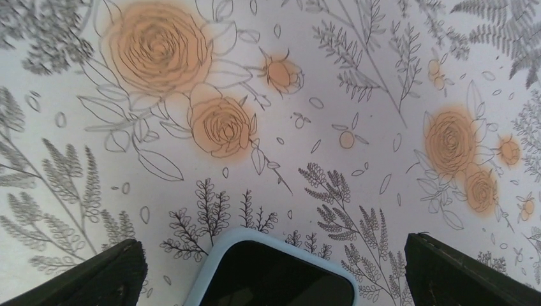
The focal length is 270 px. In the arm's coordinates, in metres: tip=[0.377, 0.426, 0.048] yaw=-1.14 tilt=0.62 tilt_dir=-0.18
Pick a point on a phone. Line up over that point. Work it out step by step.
Phone: at (259, 272)
Spot straight below the gripper: (250, 233)
Error right in the image ≈ 0.004 m
Error up in the image ≈ -0.018 m
Image right, in the arm's axes = (cos(yaw), sin(yaw)) = (cos(-1.14), sin(-1.14)) = (0.418, -0.909)
Image up, in the arm's axes = (-sin(yaw), cos(yaw)) = (0.909, 0.418)
Move = error right · image right + error up · image up = 0.004 · (0.418, -0.909) + (-0.018) · (0.909, 0.418) = (-0.015, -0.011) m
Goal = tip + move = (0.377, 0.426) + (-0.015, -0.011) = (0.362, 0.415) m
Length of the move = √((-0.015)² + (-0.011)²) = 0.019 m
Lined up already (within 0.02 m)? 0.019 < 0.02, so yes
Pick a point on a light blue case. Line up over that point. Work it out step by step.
Light blue case: at (237, 235)
Spot straight below the gripper: (250, 233)
Error right in the image ≈ -0.006 m
Error up in the image ≈ -0.001 m
Image right, in the arm's axes = (cos(yaw), sin(yaw)) = (cos(-1.14), sin(-1.14)) = (0.418, -0.909)
Image up, in the arm's axes = (-sin(yaw), cos(yaw)) = (0.909, 0.418)
Move = error right · image right + error up · image up = -0.006 · (0.418, -0.909) + (-0.001) · (0.909, 0.418) = (-0.003, 0.005) m
Goal = tip + move = (0.377, 0.426) + (-0.003, 0.005) = (0.374, 0.431) m
Length of the move = √((-0.003)² + 0.005²) = 0.006 m
Lined up already (within 0.02 m)? 0.006 < 0.02, so yes
